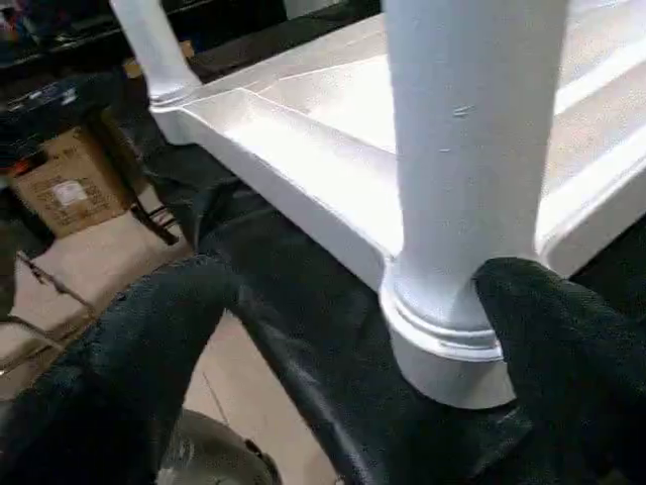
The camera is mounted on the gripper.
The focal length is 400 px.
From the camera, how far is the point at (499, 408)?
143 mm

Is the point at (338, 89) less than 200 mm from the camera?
no

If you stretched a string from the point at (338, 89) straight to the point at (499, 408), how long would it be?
329 mm

